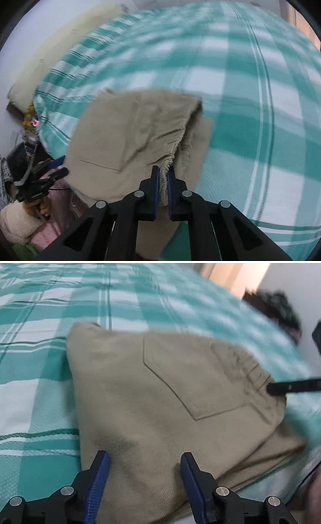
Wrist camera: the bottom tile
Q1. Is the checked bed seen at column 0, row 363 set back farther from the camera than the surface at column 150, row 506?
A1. Yes.

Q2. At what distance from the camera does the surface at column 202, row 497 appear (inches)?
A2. Estimated at 2.8in.

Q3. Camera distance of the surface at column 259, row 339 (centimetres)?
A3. 57.5cm.

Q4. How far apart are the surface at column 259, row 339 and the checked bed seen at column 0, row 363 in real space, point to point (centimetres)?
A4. Roughly 72.6cm in a straight line.

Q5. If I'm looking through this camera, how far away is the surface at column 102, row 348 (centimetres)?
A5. The depth is 19.8cm.

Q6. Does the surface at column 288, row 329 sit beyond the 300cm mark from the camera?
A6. No.

